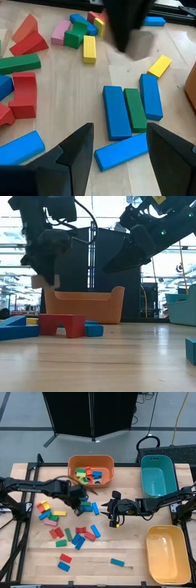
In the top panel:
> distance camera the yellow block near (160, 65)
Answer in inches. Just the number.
13.6
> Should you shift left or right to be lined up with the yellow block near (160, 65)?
right
